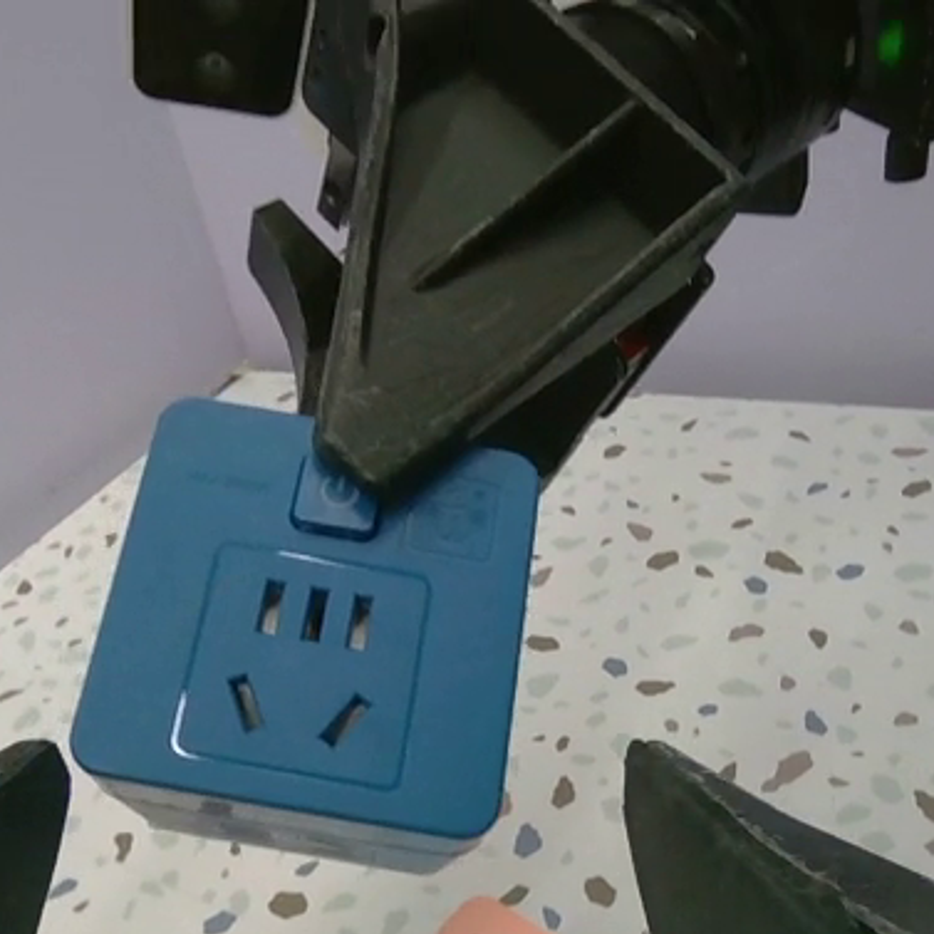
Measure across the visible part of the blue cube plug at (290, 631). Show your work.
True size ~ 5.7 cm
Edges: (110, 600), (517, 672)
Size in pixels = sqrt((517 - 110)**2 + (672 - 600)**2) = 413 px
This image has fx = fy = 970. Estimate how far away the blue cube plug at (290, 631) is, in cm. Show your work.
Depth = focal length * true size / size in pixels = 970 * 5.7 / 413 = 13.4 cm
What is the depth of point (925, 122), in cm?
22.6
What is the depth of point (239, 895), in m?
0.451
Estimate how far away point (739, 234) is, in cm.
67.0
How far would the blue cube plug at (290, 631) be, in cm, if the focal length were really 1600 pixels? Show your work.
Depth = focal length * true size / size in pixels = 1600 * 5.7 / 413 = 22.1 cm
